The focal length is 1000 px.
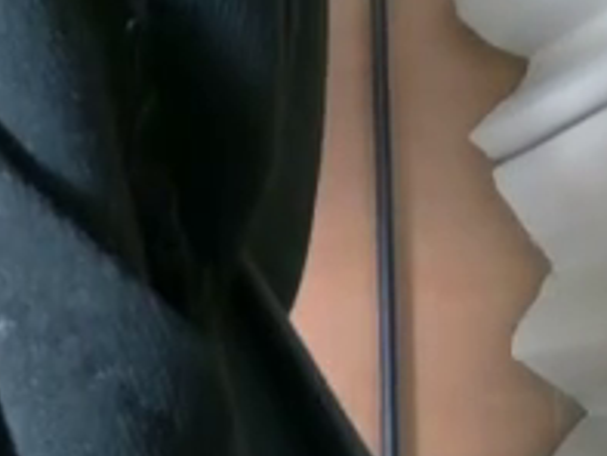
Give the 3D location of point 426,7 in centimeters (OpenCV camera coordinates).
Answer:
(15.2, -29.2, 141.9)

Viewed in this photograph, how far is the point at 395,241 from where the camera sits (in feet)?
4.45

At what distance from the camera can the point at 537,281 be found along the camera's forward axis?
139.1cm

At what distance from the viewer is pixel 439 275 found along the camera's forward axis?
136.3 centimetres

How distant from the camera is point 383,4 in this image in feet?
4.59

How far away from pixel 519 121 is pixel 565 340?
0.876ft

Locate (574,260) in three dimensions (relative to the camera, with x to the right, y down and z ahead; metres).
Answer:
(0.314, 0.041, 1.326)

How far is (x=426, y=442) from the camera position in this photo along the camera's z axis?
1.33m

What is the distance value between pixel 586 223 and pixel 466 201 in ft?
0.54

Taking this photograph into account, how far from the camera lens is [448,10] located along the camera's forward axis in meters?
1.43

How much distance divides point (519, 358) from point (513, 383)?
0.112 ft

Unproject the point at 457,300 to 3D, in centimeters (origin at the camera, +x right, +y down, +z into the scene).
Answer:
(18.6, 9.4, 136.4)

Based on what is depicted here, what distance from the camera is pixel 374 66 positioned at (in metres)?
1.39

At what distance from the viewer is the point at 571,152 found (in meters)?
1.23

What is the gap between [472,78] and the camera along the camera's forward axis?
4.651 ft
